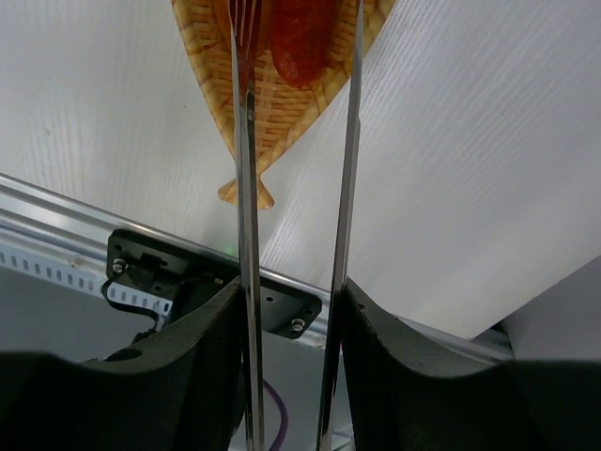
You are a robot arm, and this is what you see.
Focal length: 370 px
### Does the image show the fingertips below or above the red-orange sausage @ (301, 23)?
below

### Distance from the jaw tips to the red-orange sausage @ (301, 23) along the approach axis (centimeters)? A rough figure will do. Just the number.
9

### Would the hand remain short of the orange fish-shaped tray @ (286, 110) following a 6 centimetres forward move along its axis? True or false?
true

